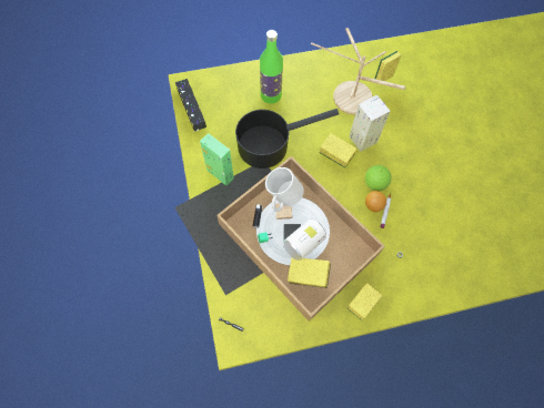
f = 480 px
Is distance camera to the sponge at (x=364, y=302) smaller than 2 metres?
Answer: yes
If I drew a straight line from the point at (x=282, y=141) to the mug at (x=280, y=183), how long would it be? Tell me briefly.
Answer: Close to 0.20 metres.
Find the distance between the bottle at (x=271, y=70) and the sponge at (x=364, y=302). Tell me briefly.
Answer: They're about 0.76 metres apart.
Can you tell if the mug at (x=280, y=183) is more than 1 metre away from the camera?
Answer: yes
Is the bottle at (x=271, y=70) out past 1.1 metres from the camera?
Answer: yes
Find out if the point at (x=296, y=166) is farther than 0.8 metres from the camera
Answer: yes
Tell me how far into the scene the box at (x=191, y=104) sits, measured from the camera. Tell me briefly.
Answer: 1.63 metres from the camera.
